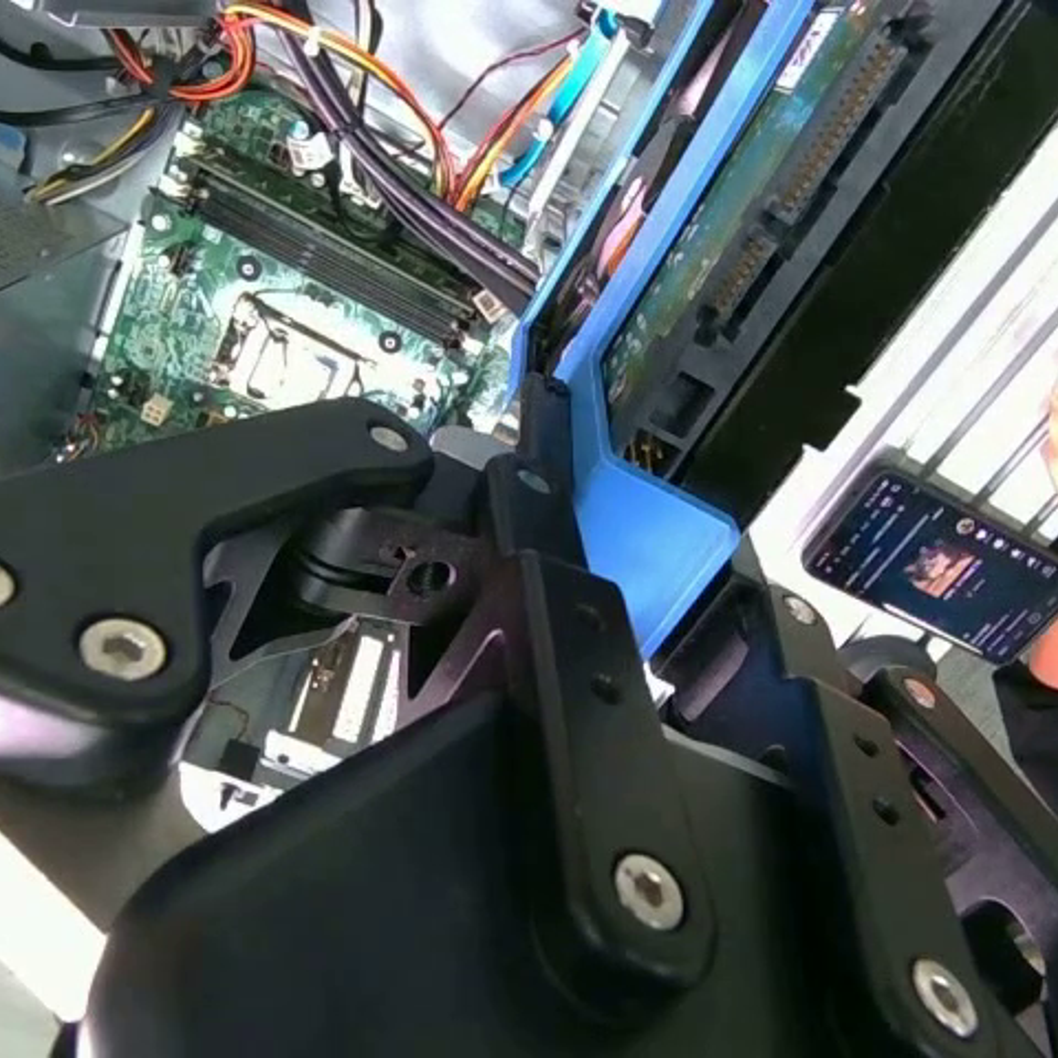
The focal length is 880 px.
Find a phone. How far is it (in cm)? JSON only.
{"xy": [904, 549], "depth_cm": 50.2}
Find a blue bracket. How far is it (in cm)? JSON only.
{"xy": [655, 538], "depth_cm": 12.8}
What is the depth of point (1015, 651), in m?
0.541
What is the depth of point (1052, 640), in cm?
56.0
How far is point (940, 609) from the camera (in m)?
0.524
